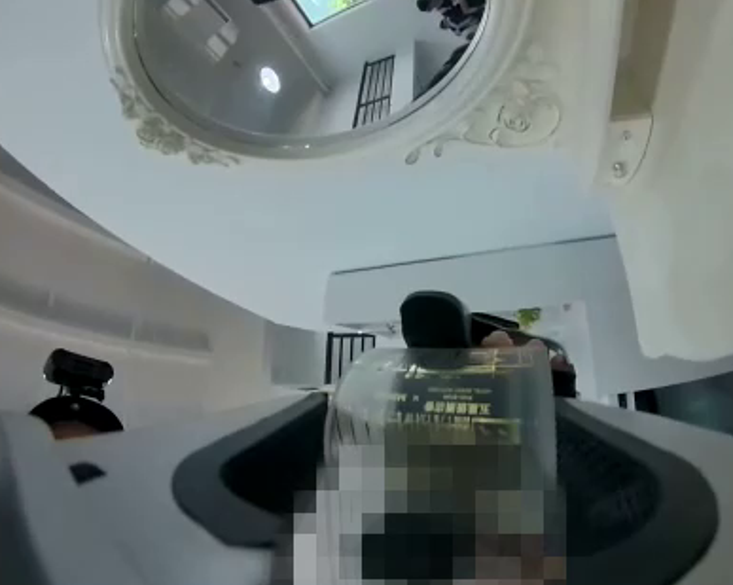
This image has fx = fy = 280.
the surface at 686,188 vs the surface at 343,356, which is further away That's the surface at 343,356.
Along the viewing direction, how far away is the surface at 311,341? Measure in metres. It's roughly 4.46 meters from the lens.
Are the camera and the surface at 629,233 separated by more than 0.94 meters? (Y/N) N
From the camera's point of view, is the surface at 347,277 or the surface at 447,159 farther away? The surface at 347,277 is farther.
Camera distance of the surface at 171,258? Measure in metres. Around 1.39 meters.
